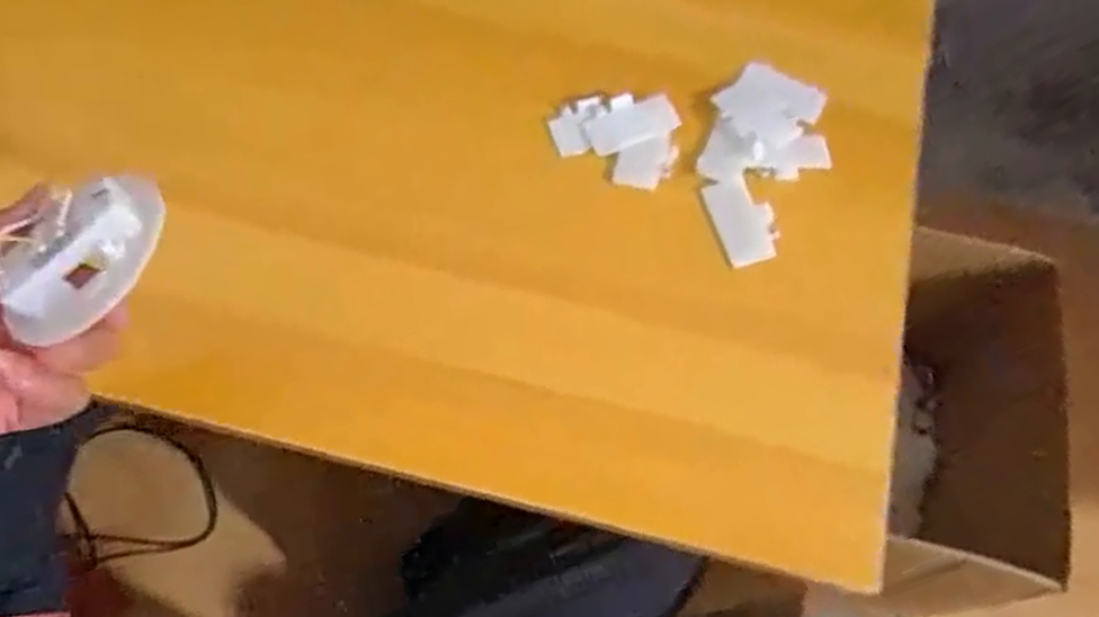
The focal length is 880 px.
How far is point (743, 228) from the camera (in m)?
0.448
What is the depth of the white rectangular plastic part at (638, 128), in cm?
46.7
